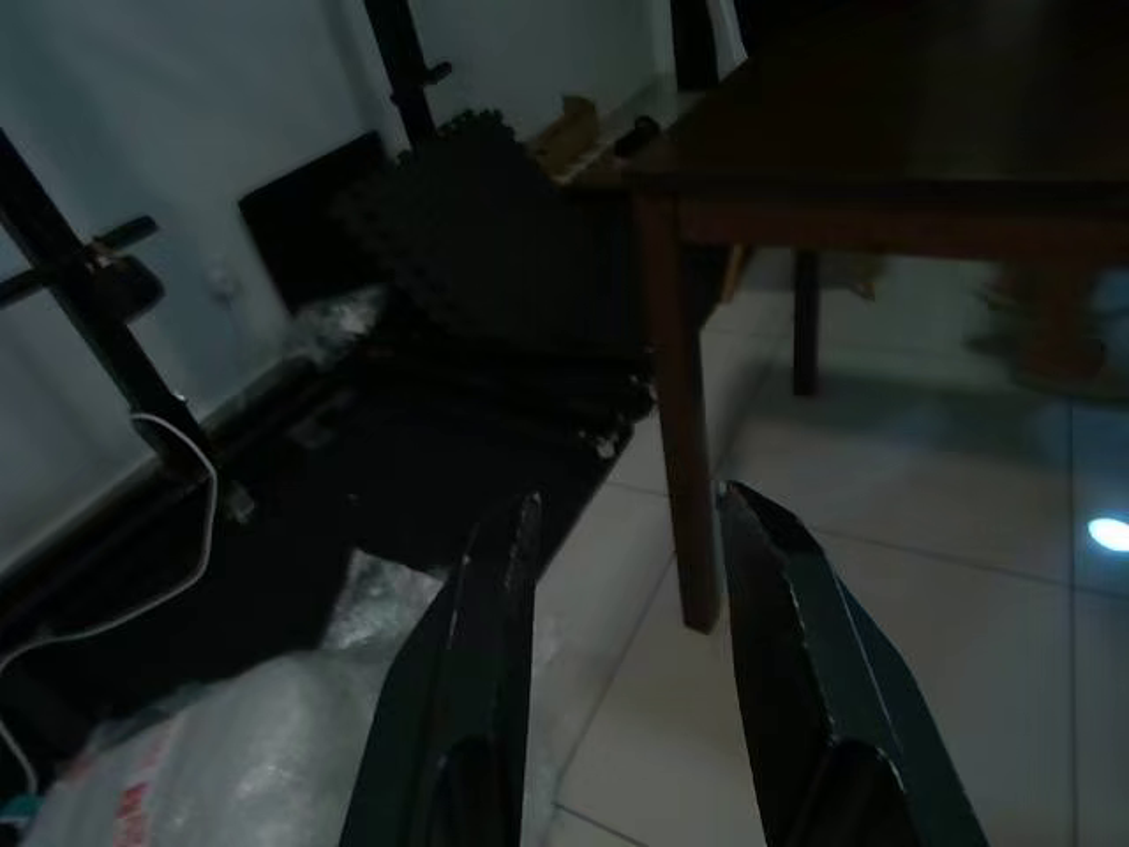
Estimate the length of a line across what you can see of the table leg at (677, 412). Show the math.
True size ≈ 4.8 cm
Edge pixels: (660, 415), (703, 410)
Size in the image = √((703 - 660)² + (415 - 410)²) = 43 px
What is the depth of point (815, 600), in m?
0.08
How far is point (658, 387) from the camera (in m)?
0.83
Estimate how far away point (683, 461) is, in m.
0.89
